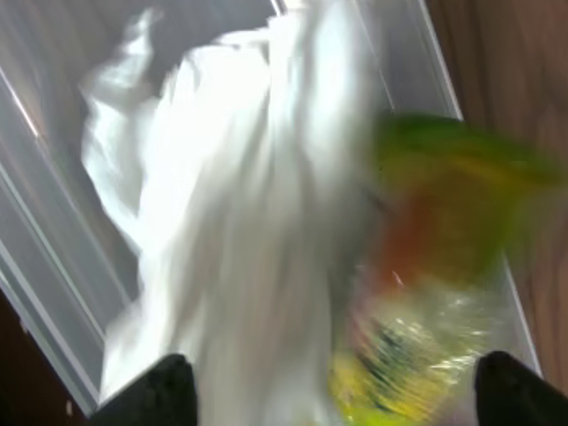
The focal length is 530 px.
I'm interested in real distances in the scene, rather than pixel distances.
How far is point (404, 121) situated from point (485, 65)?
0.196 ft

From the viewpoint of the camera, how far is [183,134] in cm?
22.9

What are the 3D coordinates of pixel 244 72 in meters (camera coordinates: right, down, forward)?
(-0.017, -0.063, 0.236)

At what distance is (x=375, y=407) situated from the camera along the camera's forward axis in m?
0.292

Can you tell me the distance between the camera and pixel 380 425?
29.6 centimetres

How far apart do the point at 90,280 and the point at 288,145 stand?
0.106m

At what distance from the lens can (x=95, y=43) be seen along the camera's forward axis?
222mm

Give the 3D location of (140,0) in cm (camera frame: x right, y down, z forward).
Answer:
(-6.0, -8.9, 22.4)

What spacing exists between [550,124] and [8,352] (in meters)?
0.306

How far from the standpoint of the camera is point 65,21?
0.218 m

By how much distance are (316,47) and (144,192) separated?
10.2 centimetres

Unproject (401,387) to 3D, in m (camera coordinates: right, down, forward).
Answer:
(0.066, 0.098, 0.294)

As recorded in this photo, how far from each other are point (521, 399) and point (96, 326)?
0.685ft

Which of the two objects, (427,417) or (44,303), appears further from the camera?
(427,417)

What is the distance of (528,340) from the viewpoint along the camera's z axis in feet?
1.062

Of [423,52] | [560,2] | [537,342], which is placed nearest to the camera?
[423,52]

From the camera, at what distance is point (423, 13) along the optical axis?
267 millimetres

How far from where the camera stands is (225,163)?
23.2 cm

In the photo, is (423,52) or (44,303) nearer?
(44,303)

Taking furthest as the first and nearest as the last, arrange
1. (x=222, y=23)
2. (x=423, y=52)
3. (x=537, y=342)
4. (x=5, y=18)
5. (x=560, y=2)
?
(x=537, y=342) > (x=560, y=2) > (x=423, y=52) > (x=222, y=23) > (x=5, y=18)

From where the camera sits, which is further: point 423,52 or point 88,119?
point 423,52

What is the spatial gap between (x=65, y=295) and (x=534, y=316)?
0.267 meters

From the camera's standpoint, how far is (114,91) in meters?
0.227
